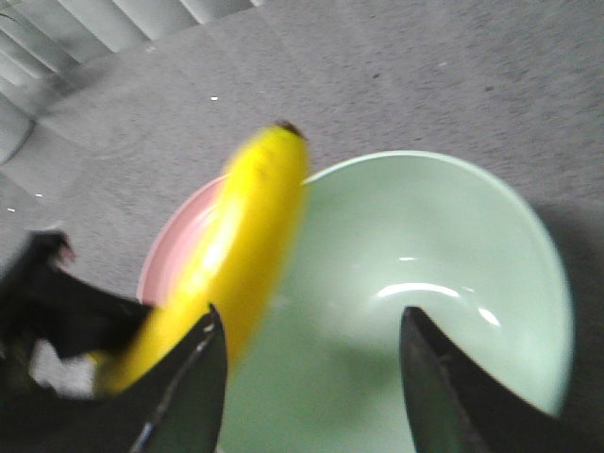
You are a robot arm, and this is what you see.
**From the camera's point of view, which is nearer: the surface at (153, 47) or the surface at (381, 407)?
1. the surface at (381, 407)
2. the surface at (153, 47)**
1

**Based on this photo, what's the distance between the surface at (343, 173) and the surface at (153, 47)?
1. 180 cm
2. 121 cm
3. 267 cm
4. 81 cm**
4

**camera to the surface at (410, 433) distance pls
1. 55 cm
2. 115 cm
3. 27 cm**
3

